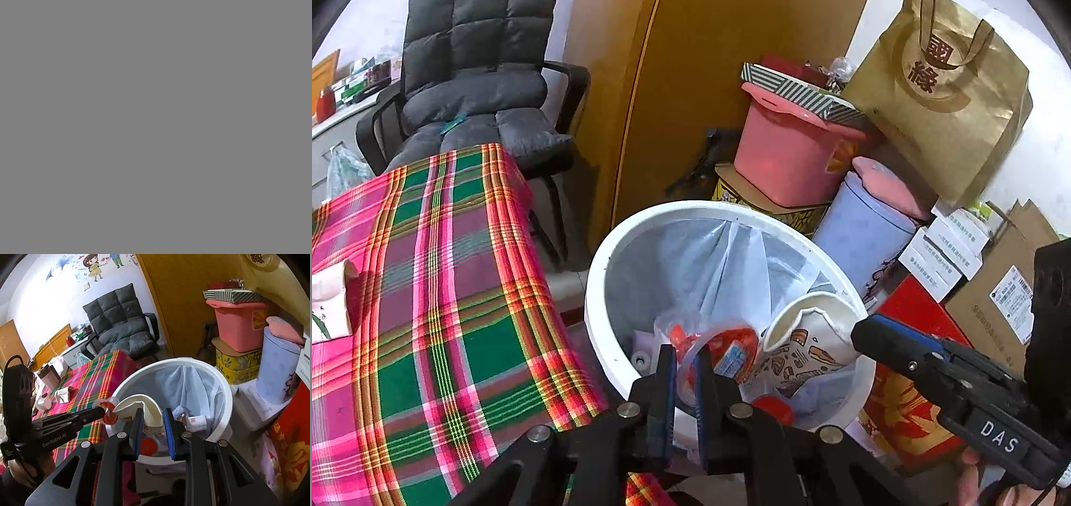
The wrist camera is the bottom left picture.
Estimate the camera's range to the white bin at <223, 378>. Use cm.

19.3 centimeters

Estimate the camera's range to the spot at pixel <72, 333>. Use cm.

115.8 centimeters

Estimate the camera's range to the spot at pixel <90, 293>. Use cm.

93.8 centimeters

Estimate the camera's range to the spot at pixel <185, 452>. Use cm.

6.4 centimeters

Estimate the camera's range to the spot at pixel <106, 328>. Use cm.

83.4 centimeters

